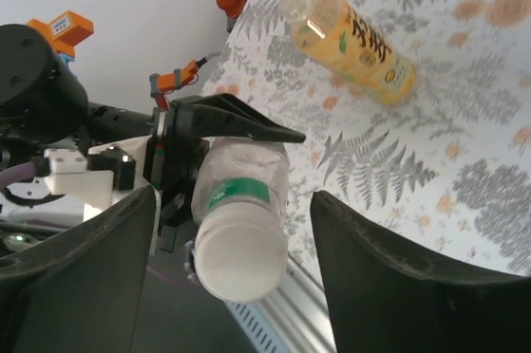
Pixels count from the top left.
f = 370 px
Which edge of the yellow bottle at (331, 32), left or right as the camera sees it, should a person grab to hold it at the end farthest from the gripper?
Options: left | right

right

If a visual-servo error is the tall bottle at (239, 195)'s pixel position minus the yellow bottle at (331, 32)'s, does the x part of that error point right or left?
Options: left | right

left

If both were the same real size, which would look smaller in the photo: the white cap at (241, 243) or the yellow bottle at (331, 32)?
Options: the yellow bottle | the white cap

the yellow bottle

